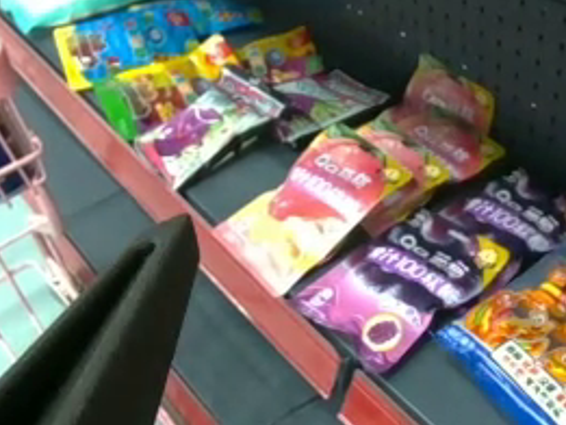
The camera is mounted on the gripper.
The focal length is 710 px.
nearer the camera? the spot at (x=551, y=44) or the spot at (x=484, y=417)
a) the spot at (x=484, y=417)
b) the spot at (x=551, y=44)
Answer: a
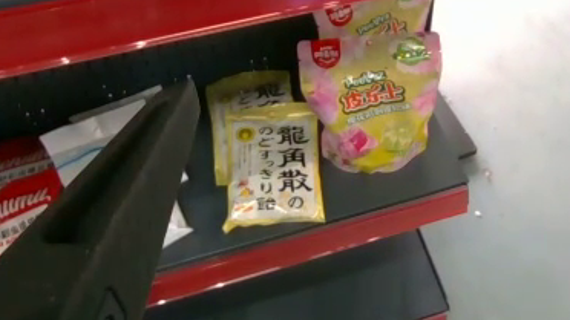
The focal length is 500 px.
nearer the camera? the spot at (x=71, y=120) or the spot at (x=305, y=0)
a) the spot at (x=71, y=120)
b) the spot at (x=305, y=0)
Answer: b
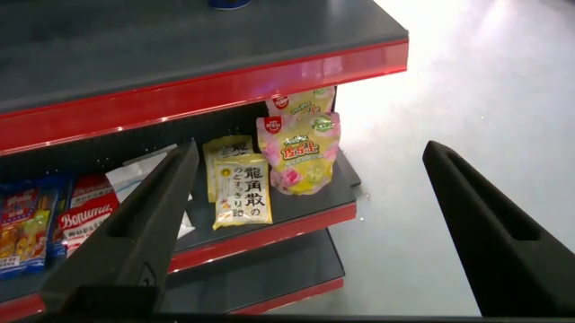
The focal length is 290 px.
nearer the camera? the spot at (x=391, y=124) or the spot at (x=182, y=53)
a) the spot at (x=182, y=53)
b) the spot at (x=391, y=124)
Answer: a
